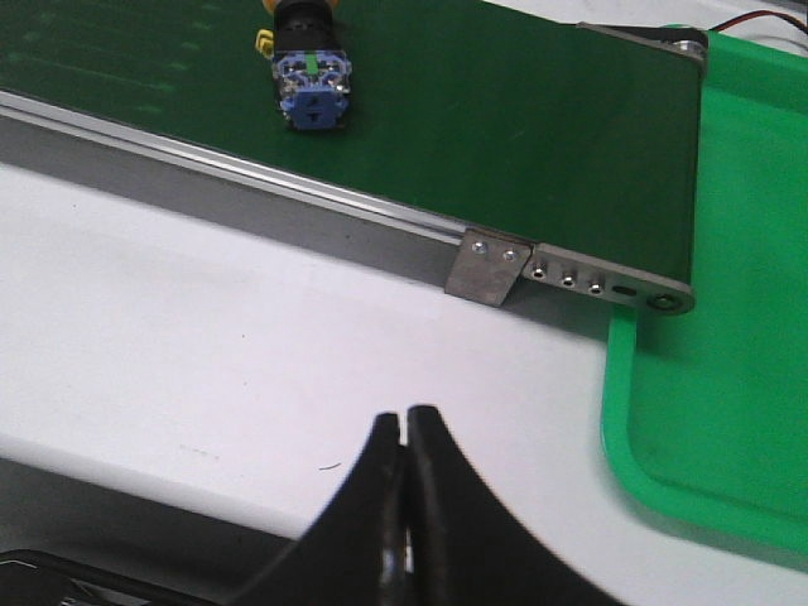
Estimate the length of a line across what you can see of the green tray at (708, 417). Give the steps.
True size ≈ 25.0 cm
Opposite edges: (704, 67), (704, 527)
Size in pixels = 527 - 67 = 460 px
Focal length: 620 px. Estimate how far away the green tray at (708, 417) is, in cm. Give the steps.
Depth = focal length × true size / size in pixels = 620 × 25.0 / 460 = 33.7 cm
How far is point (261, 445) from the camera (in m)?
0.309
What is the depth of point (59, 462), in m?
0.297
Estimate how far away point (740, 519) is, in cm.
29.6
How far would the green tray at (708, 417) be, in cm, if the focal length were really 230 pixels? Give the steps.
Depth = focal length × true size / size in pixels = 230 × 25.0 / 460 = 12.5 cm
